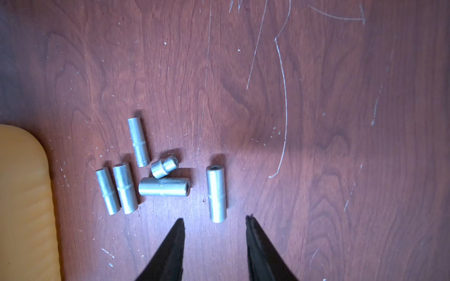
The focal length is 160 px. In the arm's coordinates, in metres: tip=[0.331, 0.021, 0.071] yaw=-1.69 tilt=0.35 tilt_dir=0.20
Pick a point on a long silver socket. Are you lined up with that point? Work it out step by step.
Long silver socket: pixel (214, 170)
Spot straight below the gripper: (225, 191)
Gap right in the image ≈ -0.009 m
Gap up in the image ≈ 0.019 m
Image right, in the arm's axes = (cos(yaw), sin(yaw)) = (cos(-1.69), sin(-1.69)) = (-0.119, -0.993)
Image up, in the arm's axes = (-sin(yaw), cos(yaw)) = (0.993, -0.119)
Move = gap right × image right + gap up × image up = -0.009 × (-0.119, -0.993) + 0.019 × (0.993, -0.119) = (0.020, 0.007) m
New position = tip + move = (0.331, 0.021) + (0.020, 0.007) = (0.351, 0.028) m
Length of the move = √(0.020² + 0.007²) = 0.021 m
Lined up (within 0.02 m)? 0.021 ≥ 0.02, so no
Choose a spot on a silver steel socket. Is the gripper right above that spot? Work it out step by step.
Silver steel socket: pixel (138, 138)
Spot straight below the gripper: (225, 191)
Gap right in the image ≈ -0.084 m
Gap up in the image ≈ 0.043 m
Image right, in the arm's axes = (cos(yaw), sin(yaw)) = (cos(-1.69), sin(-1.69)) = (-0.119, -0.993)
Image up, in the arm's axes = (-sin(yaw), cos(yaw)) = (0.993, -0.119)
Move = gap right × image right + gap up × image up = -0.084 × (-0.119, -0.993) + 0.043 × (0.993, -0.119) = (0.053, 0.078) m
New position = tip + move = (0.331, 0.021) + (0.053, 0.078) = (0.384, 0.099) m
Length of the move = √(0.053² + 0.078²) = 0.094 m
Lined up (within 0.02 m)? 0.094 ≥ 0.02, so no
